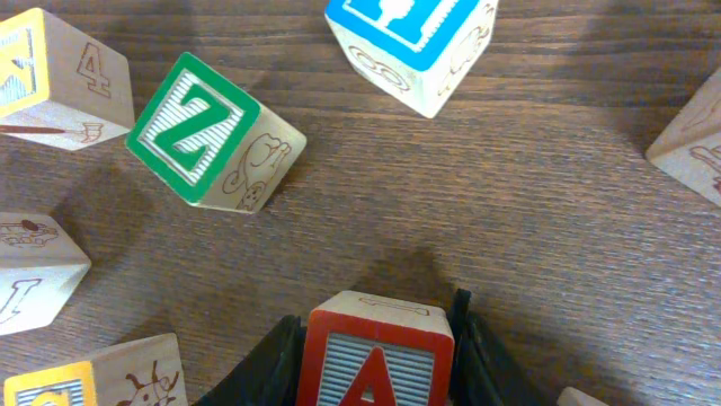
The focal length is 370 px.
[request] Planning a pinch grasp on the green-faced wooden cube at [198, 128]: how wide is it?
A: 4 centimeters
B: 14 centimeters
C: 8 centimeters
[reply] A
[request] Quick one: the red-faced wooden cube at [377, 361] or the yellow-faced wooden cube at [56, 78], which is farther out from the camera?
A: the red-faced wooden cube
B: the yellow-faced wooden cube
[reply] B
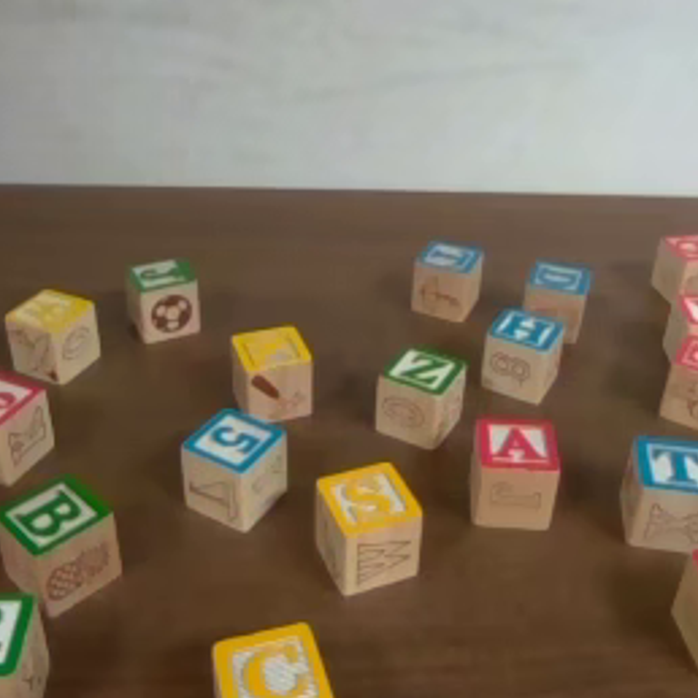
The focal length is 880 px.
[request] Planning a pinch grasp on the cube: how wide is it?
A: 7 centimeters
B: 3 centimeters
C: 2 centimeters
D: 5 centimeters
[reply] B
